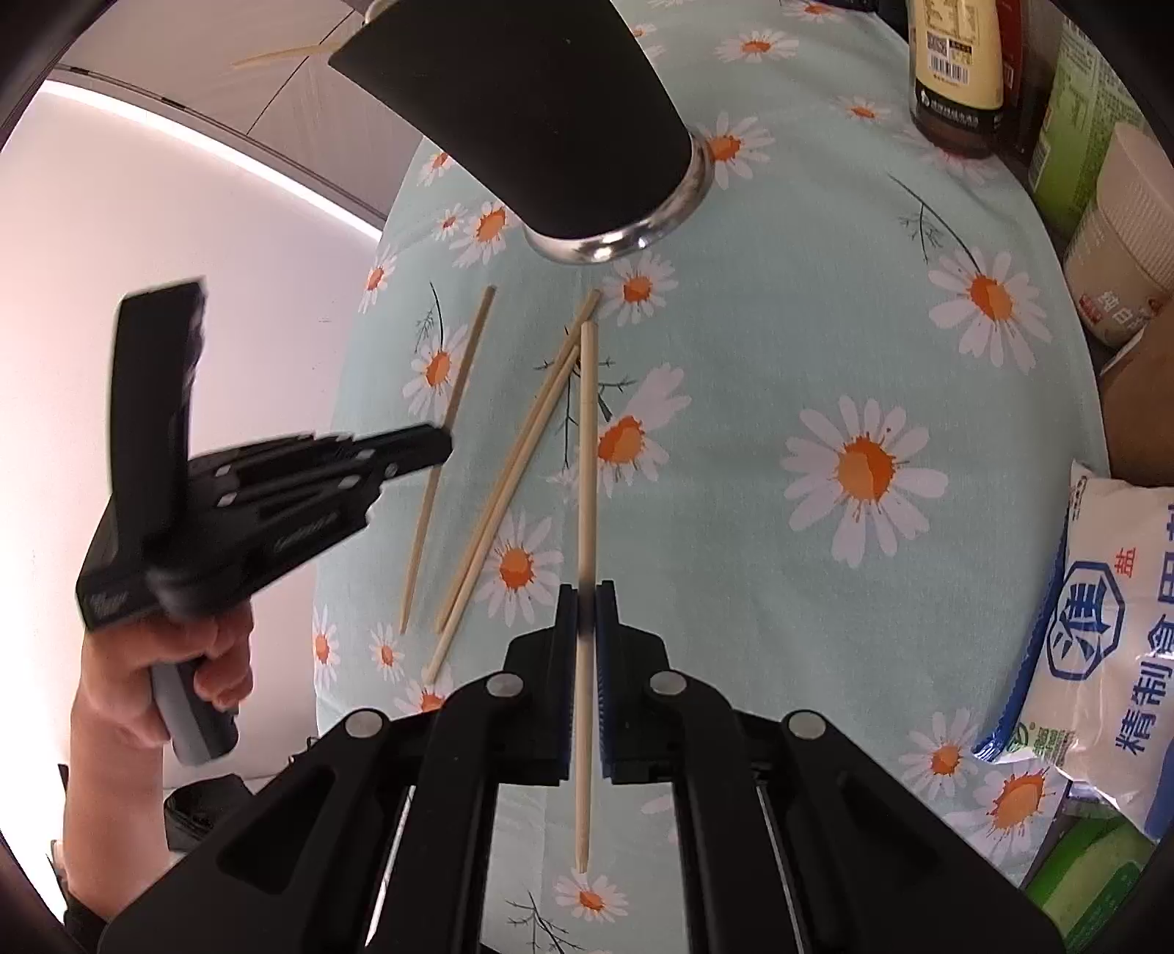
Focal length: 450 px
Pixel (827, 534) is 0 mm above the work surface.
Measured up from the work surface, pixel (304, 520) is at 105 mm.
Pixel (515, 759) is 112 mm above the work surface.
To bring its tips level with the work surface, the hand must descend 52 mm.
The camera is 169 mm above the work surface.
